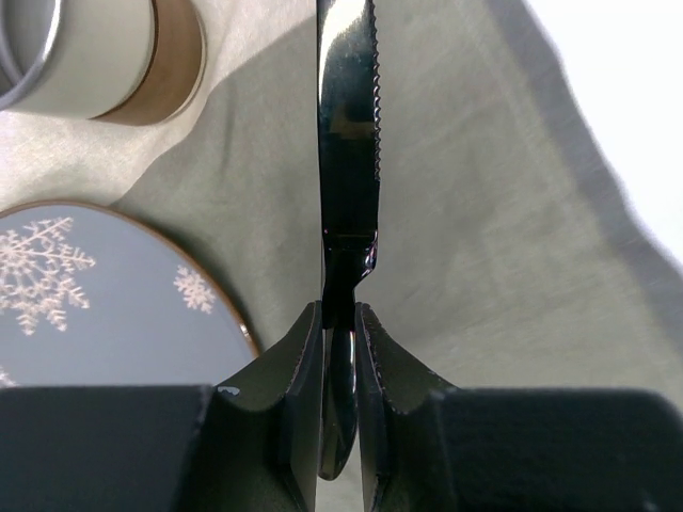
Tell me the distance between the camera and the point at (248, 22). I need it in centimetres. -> 17.9 cm
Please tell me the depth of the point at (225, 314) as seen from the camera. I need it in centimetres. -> 19.5 cm
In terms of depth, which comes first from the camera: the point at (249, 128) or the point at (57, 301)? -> the point at (249, 128)
